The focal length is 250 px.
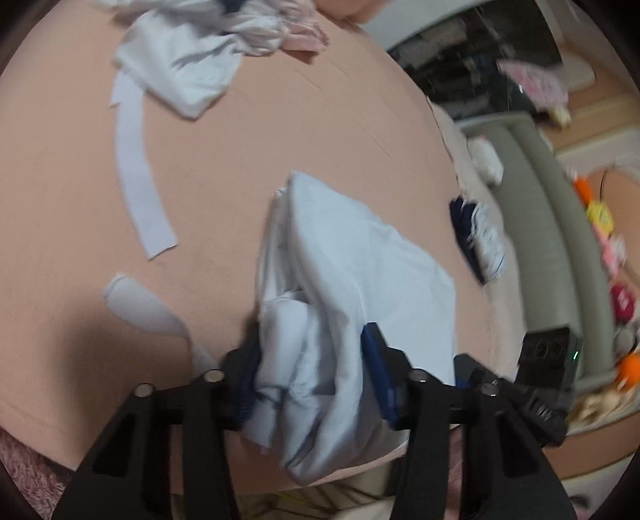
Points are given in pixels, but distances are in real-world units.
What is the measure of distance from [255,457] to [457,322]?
0.350 metres

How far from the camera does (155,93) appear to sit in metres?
0.098

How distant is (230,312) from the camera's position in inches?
4.33

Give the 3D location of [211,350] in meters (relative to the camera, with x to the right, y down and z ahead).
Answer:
(-0.046, 0.038, 0.098)

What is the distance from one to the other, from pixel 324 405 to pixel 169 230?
0.334ft

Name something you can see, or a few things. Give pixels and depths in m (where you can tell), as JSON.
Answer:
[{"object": "pink bed", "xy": [60, 199]}, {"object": "grey-green padded surround", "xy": [560, 239]}, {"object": "long white strap", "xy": [135, 159], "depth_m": 0.091}, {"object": "light blue garment", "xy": [360, 256], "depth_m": 0.125}]

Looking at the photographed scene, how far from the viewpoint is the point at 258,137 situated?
6.04 inches

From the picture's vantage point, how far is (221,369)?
81mm

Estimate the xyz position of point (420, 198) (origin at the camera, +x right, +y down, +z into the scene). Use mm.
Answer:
(163, -104, 348)

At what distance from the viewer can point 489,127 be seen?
1.036 meters

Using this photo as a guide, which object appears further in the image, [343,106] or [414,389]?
[343,106]

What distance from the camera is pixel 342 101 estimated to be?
271 mm

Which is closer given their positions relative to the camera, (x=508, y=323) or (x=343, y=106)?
(x=343, y=106)

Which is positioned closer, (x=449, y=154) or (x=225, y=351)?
(x=225, y=351)

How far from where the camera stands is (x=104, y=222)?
7.7cm

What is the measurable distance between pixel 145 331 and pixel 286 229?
8.4cm

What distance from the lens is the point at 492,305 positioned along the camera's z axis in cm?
52.3

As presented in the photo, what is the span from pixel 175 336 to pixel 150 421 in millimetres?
44
